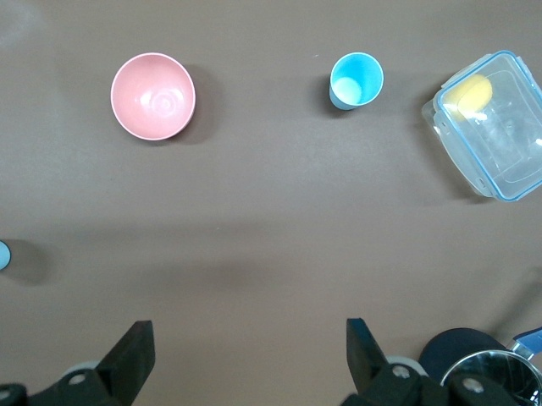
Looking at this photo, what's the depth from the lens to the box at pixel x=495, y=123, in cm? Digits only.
50.0
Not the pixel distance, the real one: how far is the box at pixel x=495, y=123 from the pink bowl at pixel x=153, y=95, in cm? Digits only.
55.1
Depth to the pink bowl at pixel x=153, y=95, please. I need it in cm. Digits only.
55.2
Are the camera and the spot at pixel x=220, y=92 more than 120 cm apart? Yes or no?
No
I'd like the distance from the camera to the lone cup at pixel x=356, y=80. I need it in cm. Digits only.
54.4
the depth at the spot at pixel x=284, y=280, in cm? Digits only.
58.2
